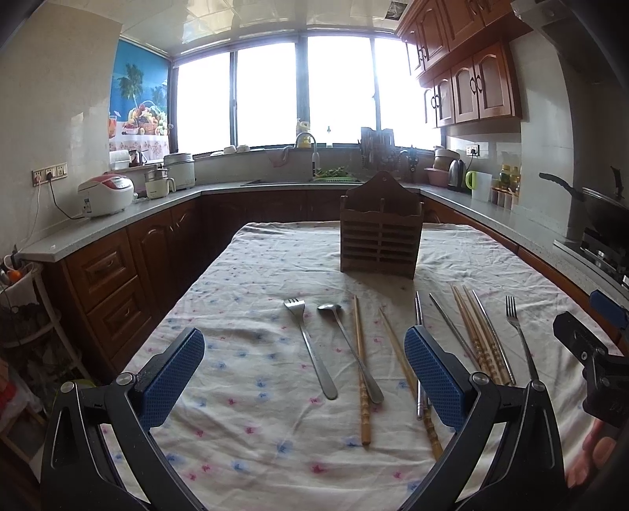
depth from camera for the rice cooker at x=105, y=195 0.879 meters
depth from camera for the spot at pixel x=322, y=168 1.842 meters
depth from camera for the spoon at x=348, y=346 0.268 meters
depth from camera for the cloth-covered table at x=252, y=291 0.390 meters
